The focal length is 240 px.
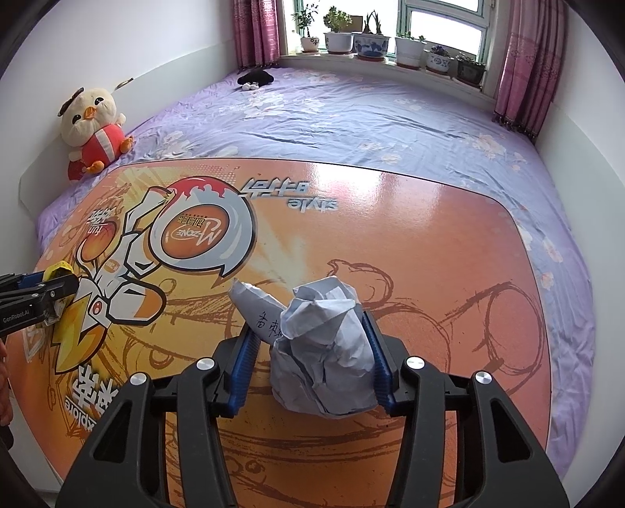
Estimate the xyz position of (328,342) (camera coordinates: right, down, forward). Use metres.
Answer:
(0.006, 0.029, 0.079)

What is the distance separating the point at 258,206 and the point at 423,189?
0.488 ft

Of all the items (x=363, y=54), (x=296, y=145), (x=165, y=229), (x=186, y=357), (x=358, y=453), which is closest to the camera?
(x=358, y=453)

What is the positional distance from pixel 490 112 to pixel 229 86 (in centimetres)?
166.5

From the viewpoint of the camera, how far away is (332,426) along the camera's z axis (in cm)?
9.4

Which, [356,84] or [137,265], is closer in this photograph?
[137,265]

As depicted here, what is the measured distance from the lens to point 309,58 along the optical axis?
4.111 feet

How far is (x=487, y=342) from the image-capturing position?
0.112m

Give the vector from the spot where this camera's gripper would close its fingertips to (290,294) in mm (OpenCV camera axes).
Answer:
(-14, -15, 11)

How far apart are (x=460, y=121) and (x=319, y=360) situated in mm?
1289

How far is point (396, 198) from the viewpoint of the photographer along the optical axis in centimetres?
19.2

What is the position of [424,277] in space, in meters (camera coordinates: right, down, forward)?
(0.073, 0.013, 0.143)

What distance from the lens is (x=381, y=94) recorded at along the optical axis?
1.022 m

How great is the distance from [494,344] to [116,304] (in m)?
0.264

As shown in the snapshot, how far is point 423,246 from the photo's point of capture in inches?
6.25

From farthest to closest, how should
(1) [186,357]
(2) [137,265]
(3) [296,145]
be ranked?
(3) [296,145] > (2) [137,265] > (1) [186,357]

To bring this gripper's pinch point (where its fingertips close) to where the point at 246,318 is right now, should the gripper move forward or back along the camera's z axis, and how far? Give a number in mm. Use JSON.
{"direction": "back", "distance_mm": 31}

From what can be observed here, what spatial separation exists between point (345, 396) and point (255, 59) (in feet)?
6.373

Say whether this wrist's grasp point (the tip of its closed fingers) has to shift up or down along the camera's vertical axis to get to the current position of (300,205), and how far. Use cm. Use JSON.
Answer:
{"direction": "up", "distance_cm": 7.8}

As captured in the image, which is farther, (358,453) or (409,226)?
(409,226)

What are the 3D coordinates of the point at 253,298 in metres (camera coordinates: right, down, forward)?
(-0.025, 0.017, 0.099)

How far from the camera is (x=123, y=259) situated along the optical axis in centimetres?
16.2

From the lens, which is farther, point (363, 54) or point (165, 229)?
point (363, 54)

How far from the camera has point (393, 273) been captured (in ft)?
0.481

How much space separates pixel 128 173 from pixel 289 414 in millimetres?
366

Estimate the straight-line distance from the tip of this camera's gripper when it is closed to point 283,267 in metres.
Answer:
0.043

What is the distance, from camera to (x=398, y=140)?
0.747 m
